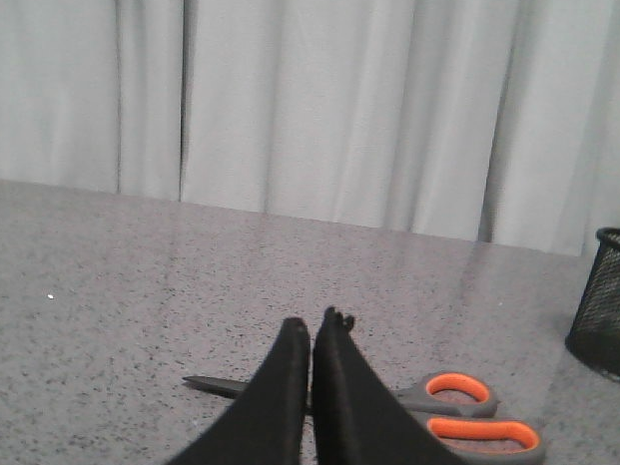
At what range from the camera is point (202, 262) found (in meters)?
0.451

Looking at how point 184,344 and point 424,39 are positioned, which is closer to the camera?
point 184,344

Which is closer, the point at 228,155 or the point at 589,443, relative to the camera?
the point at 589,443

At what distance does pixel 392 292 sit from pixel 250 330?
15.8 cm

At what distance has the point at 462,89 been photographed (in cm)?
58.1

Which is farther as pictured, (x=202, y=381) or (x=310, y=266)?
(x=310, y=266)

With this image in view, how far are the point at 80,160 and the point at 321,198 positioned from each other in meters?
0.286

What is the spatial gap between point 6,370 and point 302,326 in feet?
0.780

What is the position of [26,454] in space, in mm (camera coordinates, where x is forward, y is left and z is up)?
(224, 125, -98)

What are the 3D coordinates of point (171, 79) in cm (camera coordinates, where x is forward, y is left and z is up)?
(54.5, 15.4, 17.0)

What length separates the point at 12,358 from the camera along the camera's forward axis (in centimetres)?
28.3

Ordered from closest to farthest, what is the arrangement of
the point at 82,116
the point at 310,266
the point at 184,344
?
the point at 184,344 < the point at 310,266 < the point at 82,116

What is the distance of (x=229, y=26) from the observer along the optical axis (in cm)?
54.2

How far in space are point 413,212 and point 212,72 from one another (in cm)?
30.8

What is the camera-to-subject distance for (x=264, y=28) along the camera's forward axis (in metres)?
0.550

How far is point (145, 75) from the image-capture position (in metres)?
0.536

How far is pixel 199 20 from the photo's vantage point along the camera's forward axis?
537 mm

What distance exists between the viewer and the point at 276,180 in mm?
625

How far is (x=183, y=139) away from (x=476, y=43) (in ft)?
1.186

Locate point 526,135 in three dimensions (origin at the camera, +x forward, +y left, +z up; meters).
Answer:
(0.623, -0.276, 0.124)

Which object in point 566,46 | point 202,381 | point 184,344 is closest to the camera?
point 202,381

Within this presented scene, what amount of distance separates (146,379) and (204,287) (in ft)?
0.411

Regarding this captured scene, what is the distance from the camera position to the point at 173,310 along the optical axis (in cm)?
36.3
